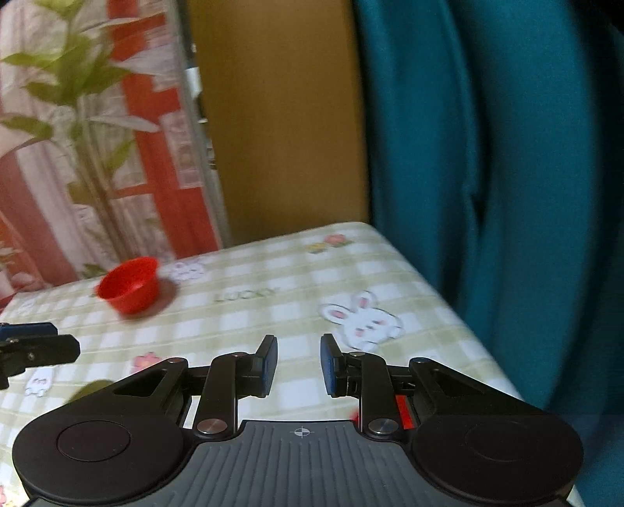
Prompt: From this vantage point, how far off is the spot at pixel (300, 427)? Give it in mm. Reply in plain English.
Response: About 56 millimeters.

Prompt: Find out if the spot at pixel (315, 199) is farther than 1000 millimeters from the camera
True or false?
Response: false

Prompt: Tell me how far into the scene the spot at pixel (180, 255) sits, measured from the camera. Give it in mm. Reply in plain English.
Response: It's 581 millimeters away.

Prompt: What's the camera's distance to the spot at pixel (360, 311)? Give it in mm. Reply in plain English.
Response: It's roughly 347 millimeters from the lens.

